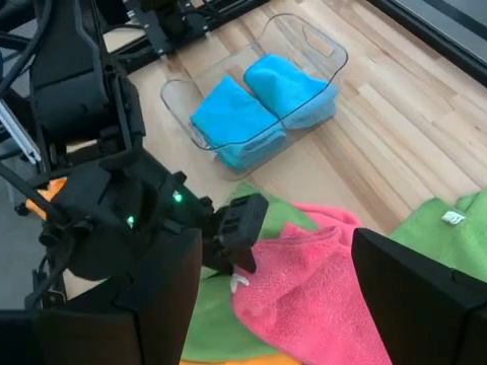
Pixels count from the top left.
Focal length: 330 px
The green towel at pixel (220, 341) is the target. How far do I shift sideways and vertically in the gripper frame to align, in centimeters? 4.7 centimetres to the left; 26.7 centimetres down
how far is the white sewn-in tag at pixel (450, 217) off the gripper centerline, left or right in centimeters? 24.4 centimetres to the right
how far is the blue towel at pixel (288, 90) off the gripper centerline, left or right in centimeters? 4.9 centimetres to the right
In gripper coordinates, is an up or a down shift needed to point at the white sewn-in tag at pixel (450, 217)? down
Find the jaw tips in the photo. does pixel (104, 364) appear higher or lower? lower
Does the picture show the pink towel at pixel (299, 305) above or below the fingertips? below
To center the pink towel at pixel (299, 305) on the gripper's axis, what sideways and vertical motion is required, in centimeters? 4.8 centimetres to the right; 21.6 centimetres down
